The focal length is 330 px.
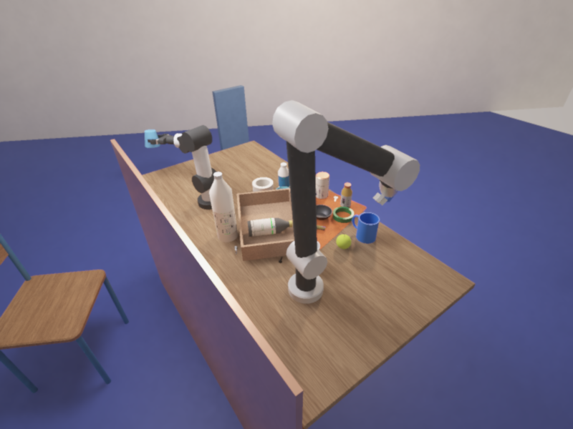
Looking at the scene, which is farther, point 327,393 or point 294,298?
point 294,298

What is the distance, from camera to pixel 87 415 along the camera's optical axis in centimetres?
168.9

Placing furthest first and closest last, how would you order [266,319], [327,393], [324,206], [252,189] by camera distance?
[252,189]
[324,206]
[266,319]
[327,393]

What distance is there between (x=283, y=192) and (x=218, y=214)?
396 millimetres

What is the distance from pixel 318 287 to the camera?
1.180 m

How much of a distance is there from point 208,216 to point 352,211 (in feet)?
2.228

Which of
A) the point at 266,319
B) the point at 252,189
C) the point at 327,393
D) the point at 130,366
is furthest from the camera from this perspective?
the point at 130,366

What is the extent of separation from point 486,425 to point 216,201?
167.5 centimetres

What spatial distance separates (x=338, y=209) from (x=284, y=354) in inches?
29.84

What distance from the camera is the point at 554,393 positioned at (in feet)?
5.696

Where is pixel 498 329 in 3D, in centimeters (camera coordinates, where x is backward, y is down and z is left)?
(-203.7, 70.5, -129.4)

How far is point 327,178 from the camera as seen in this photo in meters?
1.607

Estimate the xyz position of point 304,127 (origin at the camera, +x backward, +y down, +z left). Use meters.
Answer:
(-0.767, -0.200, -0.042)

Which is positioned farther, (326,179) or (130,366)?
(130,366)

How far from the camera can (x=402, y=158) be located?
0.904m

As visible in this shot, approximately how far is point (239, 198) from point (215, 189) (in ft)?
1.038

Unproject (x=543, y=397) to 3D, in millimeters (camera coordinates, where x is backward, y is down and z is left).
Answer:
(-1723, 943, -1327)

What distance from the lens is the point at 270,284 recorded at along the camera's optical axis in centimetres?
124.3

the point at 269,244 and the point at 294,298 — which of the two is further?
the point at 269,244

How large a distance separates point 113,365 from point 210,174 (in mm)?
1270

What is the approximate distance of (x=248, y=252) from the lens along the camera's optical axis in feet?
4.312

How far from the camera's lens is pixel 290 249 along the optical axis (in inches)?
43.85

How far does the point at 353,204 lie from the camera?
1632mm
